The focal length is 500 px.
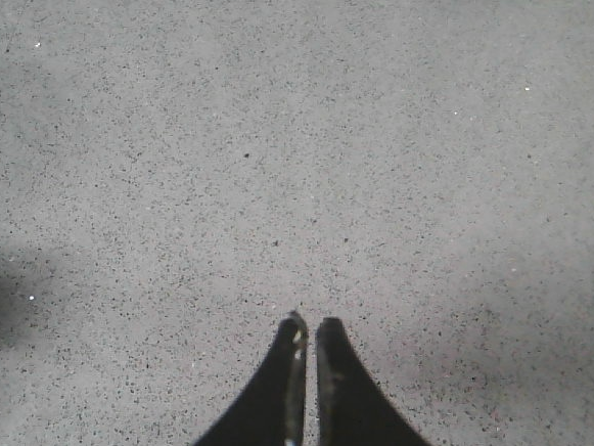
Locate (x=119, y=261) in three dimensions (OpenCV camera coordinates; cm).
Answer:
(-15.2, 3.3, 43.3)

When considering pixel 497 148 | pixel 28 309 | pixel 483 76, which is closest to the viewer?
pixel 28 309

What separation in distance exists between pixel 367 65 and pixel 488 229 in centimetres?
20.0

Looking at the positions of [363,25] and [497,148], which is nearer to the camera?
[497,148]

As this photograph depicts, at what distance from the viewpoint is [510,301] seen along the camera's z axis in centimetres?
39.7

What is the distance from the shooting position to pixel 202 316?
410 mm

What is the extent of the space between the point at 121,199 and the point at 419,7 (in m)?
0.357

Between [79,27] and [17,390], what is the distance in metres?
0.367

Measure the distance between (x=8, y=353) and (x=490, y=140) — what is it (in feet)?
1.459

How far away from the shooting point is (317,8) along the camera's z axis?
0.529 m

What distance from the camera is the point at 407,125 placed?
46.6 cm

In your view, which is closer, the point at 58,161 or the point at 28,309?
the point at 28,309

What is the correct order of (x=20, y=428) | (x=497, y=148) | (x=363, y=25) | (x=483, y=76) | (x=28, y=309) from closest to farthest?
1. (x=20, y=428)
2. (x=28, y=309)
3. (x=497, y=148)
4. (x=483, y=76)
5. (x=363, y=25)

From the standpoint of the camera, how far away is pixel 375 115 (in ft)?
1.553

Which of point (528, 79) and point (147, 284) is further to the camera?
point (528, 79)

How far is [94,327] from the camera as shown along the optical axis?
412mm

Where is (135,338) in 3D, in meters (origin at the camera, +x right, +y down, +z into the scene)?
(-0.129, 0.092, 0.407)

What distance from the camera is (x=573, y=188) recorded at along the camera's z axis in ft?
1.410

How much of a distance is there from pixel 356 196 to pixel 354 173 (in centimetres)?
2.4

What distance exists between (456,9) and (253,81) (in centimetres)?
22.3

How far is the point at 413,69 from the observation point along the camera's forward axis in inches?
19.30

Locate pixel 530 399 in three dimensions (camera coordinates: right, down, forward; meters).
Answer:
(0.171, 0.130, 0.369)

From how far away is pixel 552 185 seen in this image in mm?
432
